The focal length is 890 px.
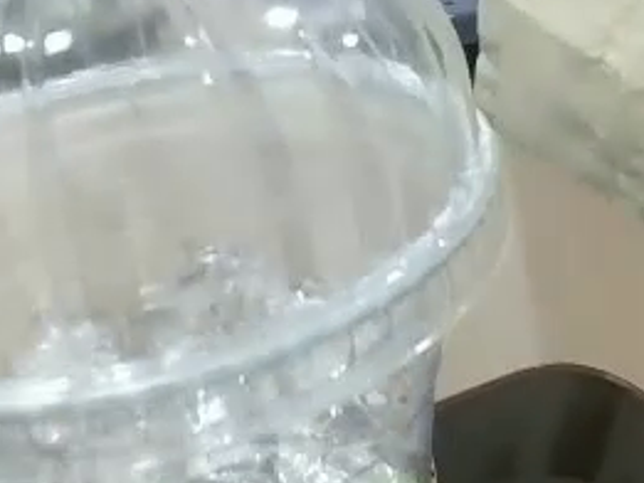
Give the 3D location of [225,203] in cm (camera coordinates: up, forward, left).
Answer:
(0.4, 8.7, 0.9)

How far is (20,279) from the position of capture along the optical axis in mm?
85

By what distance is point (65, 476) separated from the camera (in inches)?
3.05

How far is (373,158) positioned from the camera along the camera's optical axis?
3.56 inches

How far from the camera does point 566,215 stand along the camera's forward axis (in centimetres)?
39.2

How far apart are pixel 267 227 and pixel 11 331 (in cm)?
2.7

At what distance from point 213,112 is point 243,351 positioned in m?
0.025

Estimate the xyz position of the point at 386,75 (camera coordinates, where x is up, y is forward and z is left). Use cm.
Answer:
(1.8, 9.3, -0.7)

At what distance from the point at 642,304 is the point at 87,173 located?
0.928 feet

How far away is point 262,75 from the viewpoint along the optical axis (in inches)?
3.54

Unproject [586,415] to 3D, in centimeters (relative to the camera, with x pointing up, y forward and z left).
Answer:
(-5.0, 25.0, -7.7)

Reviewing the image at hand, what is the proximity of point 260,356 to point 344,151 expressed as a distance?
24 mm

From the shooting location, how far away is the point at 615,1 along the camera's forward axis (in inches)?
16.49

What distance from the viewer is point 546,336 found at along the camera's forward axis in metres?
0.316

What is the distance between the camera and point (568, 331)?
318mm

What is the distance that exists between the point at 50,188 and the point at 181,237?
1.4cm

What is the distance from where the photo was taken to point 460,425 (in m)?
0.249
